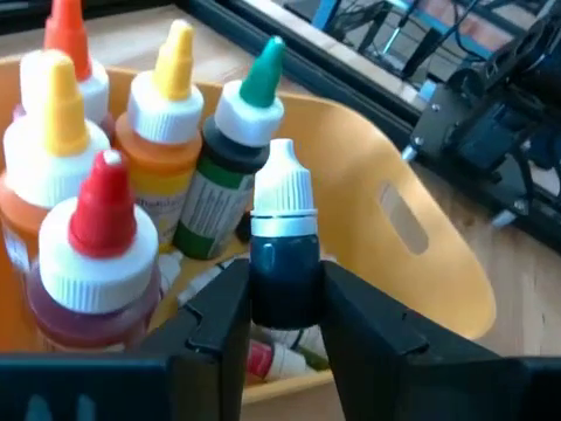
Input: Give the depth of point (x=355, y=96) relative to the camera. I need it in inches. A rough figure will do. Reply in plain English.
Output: I'd estimate 16 inches.
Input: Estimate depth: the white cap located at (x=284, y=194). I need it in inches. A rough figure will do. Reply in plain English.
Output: I'd estimate 4 inches.
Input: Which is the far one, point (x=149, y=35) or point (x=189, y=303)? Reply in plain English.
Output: The farther one is point (x=149, y=35).
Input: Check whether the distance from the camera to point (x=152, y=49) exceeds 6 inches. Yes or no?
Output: Yes
